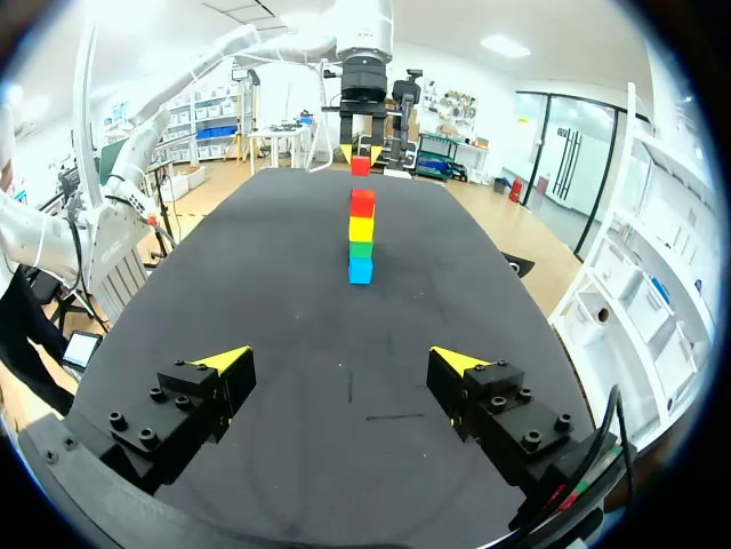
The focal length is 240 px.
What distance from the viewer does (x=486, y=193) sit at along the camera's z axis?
11.356 ft

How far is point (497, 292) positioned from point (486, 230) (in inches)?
92.80

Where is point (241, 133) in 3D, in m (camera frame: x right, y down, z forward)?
(-2.082, -2.553, 3.775)

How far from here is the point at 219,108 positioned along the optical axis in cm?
348.8

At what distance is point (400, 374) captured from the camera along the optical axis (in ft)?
0.766

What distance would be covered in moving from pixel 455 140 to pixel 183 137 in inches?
178.35

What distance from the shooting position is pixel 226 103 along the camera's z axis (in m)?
3.443

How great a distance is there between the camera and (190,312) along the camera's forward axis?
267 millimetres

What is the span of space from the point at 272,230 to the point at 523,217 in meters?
3.710

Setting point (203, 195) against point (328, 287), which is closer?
point (328, 287)

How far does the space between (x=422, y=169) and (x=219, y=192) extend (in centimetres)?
308.7

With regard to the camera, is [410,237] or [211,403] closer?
[211,403]

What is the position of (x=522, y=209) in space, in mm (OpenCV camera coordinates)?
(2837, -938, 3171)

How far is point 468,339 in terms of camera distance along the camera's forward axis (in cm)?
27.3

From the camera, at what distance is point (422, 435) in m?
0.178

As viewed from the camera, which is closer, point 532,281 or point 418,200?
point 418,200

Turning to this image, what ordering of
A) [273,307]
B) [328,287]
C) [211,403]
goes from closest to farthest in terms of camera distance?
[211,403]
[273,307]
[328,287]

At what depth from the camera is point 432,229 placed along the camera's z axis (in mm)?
509

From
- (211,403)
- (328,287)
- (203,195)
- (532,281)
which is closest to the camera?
(211,403)

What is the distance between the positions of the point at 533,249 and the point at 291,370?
9.328 feet

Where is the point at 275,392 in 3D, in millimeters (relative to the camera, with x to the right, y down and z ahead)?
(-73, 123, 205)

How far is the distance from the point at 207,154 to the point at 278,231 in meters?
5.198

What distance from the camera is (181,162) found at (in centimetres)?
399.4
